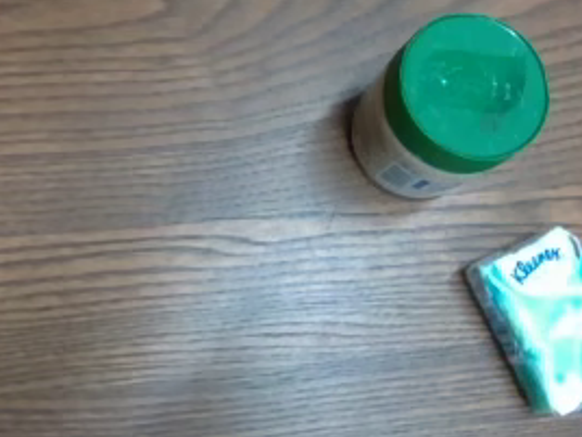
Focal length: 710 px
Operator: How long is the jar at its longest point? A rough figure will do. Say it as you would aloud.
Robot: Ten centimetres
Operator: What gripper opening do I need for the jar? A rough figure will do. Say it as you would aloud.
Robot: Six centimetres
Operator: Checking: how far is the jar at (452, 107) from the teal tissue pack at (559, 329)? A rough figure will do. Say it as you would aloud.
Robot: Twelve centimetres
